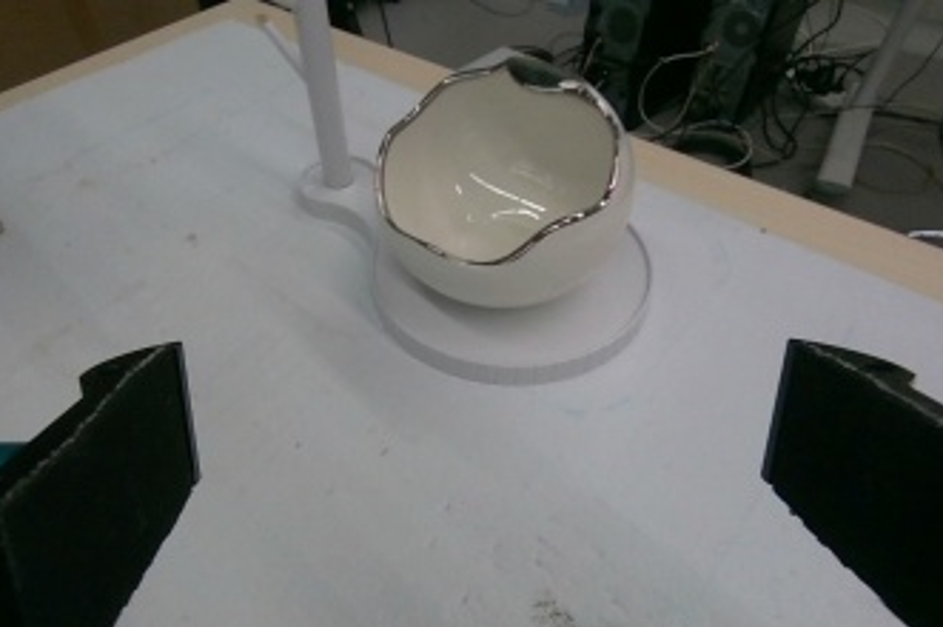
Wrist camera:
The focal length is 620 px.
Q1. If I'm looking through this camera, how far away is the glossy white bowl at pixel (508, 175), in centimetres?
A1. 35.5 centimetres

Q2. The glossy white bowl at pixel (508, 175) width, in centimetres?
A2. 12.4 centimetres

